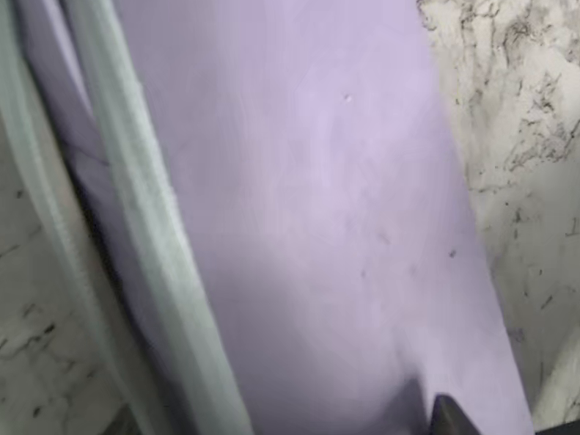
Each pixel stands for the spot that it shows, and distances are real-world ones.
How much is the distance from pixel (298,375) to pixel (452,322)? approximately 1.7 inches
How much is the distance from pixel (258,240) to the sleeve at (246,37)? approximately 1.1 inches
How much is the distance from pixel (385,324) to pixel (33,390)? approximately 2.7 inches
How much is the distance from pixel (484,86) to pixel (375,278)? approximately 5.8 inches
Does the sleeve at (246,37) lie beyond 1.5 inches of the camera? yep
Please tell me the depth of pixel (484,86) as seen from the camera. approximately 8.1 inches
